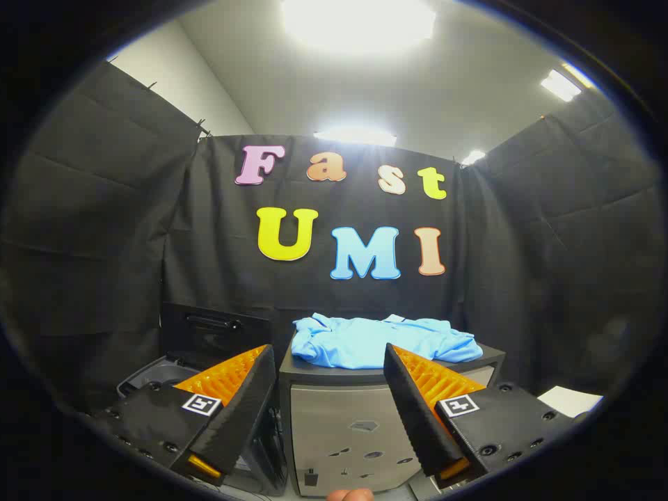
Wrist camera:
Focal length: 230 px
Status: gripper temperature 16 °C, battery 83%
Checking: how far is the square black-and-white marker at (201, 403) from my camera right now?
5.7 cm
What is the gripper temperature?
16 °C
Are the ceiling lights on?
Yes, the ceiling lights are on.
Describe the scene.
A gripper with two orange-and-black jaws faces a small cabinet with light blue fabric lying on top. Behind it, dark curtains hang around the space, with colorful letters spelling "Fast UMI" on the back one. Bright lights shine from the ceiling above.
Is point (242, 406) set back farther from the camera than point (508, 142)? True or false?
false
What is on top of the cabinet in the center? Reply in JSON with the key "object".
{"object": "light blue fabric"}
